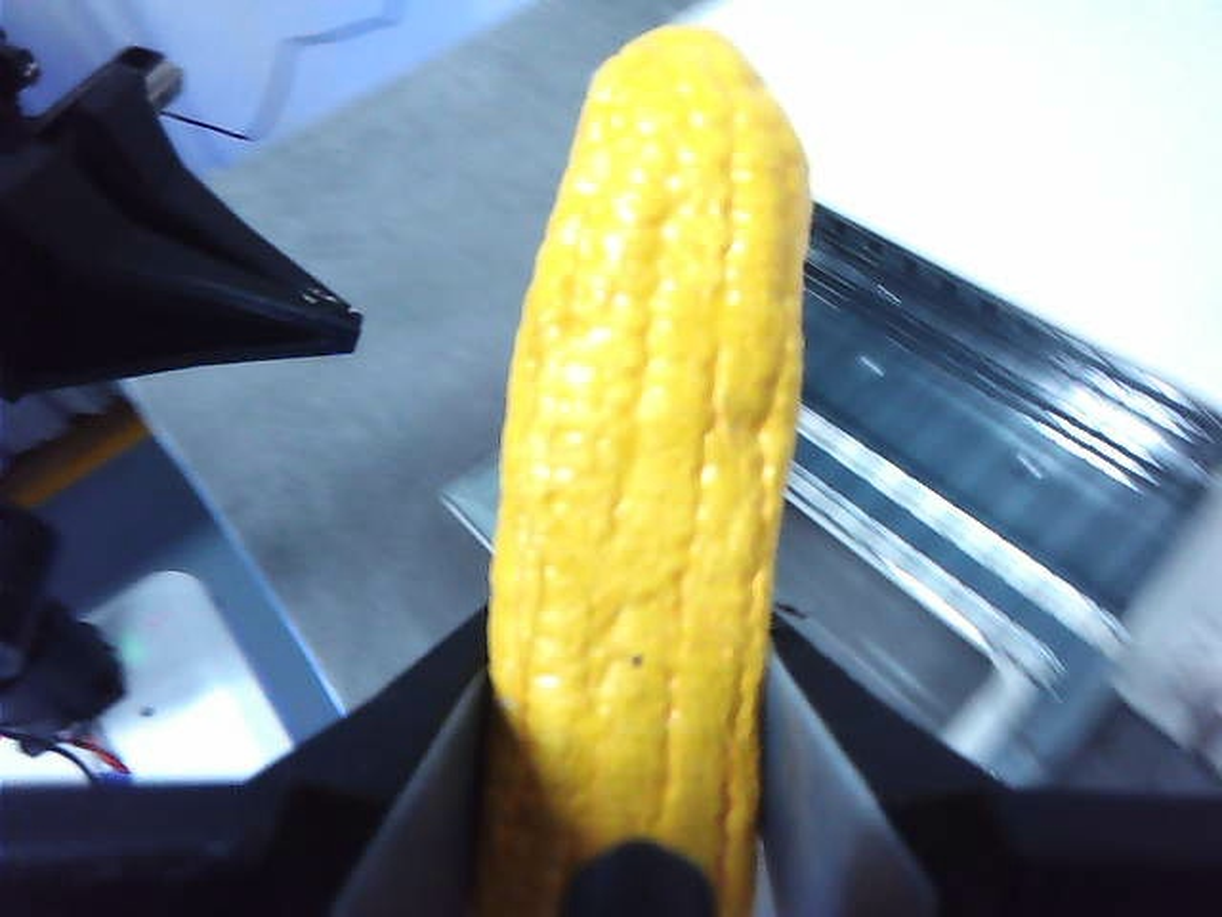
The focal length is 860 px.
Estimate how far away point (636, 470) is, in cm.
9.6
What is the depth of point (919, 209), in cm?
31.1
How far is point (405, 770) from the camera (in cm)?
8.2
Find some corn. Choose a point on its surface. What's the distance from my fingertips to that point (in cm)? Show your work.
Where the fingertips would meet: pixel (625, 621), depth ≈ 13.4 cm
Corn: pixel (650, 383), depth ≈ 9.6 cm
Ahead = object depth - fingertip depth = 9.6 - 13.4 = -3.8 cm
Right of the fingertips ≈ 0.3 cm
Down from the fingertips ≈ -3.4 cm
Distance = sqrt(ahead^2 + right^2 + down^2) = sqrt((-3.8)^2 + 0.3^2 + (-3.4)^2) = 5.1 cm
